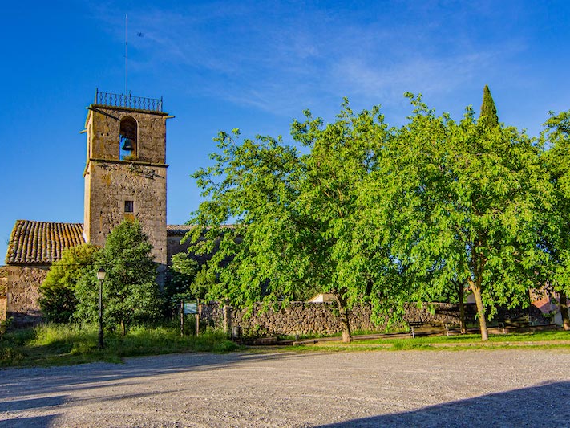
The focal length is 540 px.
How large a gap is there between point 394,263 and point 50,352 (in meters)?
13.2

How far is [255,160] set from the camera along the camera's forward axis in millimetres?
23866

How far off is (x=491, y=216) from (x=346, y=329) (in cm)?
779

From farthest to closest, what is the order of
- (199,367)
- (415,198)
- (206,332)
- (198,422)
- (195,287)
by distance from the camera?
1. (195,287)
2. (206,332)
3. (415,198)
4. (199,367)
5. (198,422)

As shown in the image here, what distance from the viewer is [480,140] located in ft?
65.9

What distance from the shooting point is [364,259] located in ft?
63.6

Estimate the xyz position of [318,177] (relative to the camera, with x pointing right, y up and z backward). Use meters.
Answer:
(1.38, 1.48, -22.37)

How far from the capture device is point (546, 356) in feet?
47.6

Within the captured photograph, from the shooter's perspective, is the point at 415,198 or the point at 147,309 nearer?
the point at 415,198

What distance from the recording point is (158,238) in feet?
98.9

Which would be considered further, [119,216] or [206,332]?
[119,216]

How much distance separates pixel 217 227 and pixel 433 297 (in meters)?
9.61

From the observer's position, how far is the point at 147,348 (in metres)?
20.3

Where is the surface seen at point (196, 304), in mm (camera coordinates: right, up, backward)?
(-3905, -3976, -23927)

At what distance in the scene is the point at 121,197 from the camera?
29.6 metres

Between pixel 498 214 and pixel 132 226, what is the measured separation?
57.9 feet

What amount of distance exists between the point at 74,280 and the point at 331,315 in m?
12.9

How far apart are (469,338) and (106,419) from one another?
59.1 feet

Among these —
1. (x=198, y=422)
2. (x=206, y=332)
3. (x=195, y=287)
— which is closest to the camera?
(x=198, y=422)

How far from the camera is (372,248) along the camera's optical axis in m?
19.8

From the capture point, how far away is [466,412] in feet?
23.2

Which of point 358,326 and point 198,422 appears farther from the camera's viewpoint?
point 358,326

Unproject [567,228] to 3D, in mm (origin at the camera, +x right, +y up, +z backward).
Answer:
(11465, -586, -22066)
